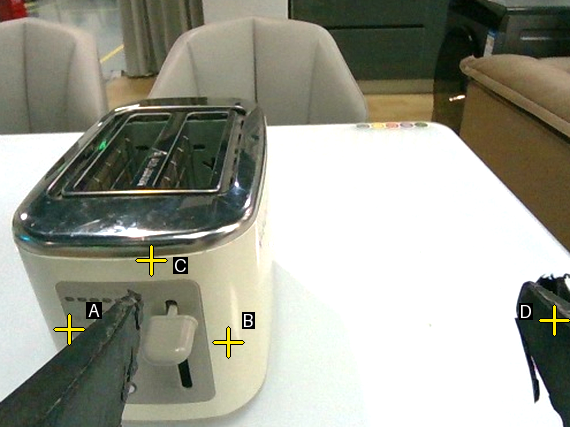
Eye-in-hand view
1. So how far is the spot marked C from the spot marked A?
Approximately 81 mm.
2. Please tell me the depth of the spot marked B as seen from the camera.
Roughly 302 mm from the viewpoint.
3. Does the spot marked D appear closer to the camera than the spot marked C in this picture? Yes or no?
yes
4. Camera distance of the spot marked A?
Roughly 281 mm from the viewpoint.
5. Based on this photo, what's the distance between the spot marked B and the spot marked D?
roughly 239 mm
